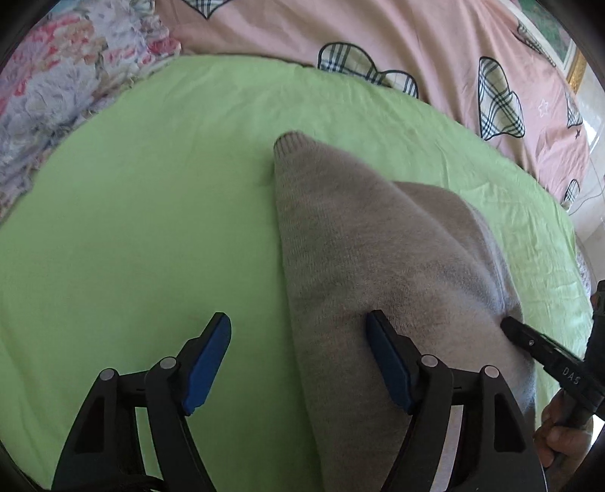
Of the spot at pixel (437, 266) and the spot at pixel (449, 162), which is a longer way from the camera?
the spot at pixel (449, 162)
I want the one farther from the camera, the spot at pixel (281, 202) or the spot at pixel (346, 316).
the spot at pixel (281, 202)
Depth reading at the spot at pixel (371, 354)? Give it in centimeters.
9.9 cm
Compute the norm of the vector from the spot at pixel (259, 362) to the spot at pixel (413, 162). Give it in centimeters.
29.1 cm
In the actual world, the spot at pixel (346, 316) is how far from the spot at pixel (371, 354)? Give it in centimeters.
2.4 cm
Say the depth of the spot at pixel (259, 362). Give it in centimeters.
13.2 cm
What's the depth of the spot at pixel (413, 162) in this frame? Give it in centimeters.
26.5 cm
